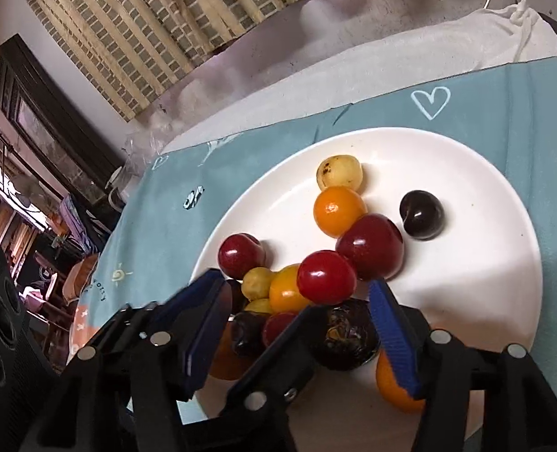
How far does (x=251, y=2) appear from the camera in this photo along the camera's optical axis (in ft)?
1.937

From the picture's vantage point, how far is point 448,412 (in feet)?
0.143

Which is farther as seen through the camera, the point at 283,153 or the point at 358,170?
the point at 283,153

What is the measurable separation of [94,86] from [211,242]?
4.150ft

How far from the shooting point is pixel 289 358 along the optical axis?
0.301 ft

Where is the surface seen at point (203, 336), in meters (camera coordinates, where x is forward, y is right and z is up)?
(0.084, -0.025, -0.036)

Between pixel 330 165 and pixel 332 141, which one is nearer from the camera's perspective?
pixel 330 165

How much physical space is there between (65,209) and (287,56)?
5.855ft

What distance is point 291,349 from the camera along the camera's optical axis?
9.5 cm

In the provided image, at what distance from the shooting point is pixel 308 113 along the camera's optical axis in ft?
1.154

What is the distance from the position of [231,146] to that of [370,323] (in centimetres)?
35.4

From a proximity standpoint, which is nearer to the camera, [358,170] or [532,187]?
[532,187]

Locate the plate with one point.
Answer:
[486, 279]

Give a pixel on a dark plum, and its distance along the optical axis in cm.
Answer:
(346, 340), 13.6 cm

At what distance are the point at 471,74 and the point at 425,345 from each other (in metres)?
0.275

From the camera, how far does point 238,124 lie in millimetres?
469

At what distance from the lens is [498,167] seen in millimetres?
149

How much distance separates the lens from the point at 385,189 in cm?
20.2

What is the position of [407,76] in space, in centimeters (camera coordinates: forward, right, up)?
(27.1, 15.2, 18.0)
